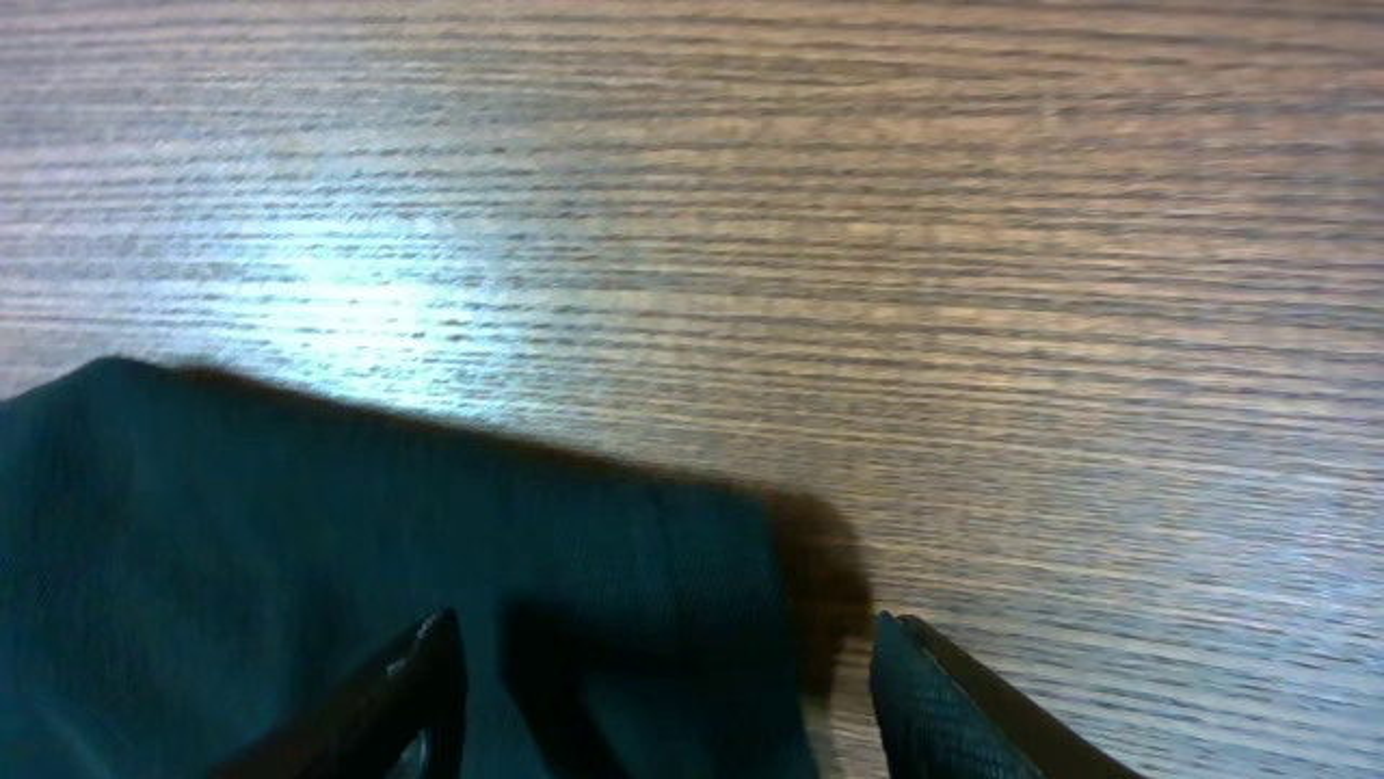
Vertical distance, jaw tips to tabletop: 1.6 cm
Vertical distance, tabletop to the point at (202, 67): 0.0 cm
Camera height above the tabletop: 10.7 cm
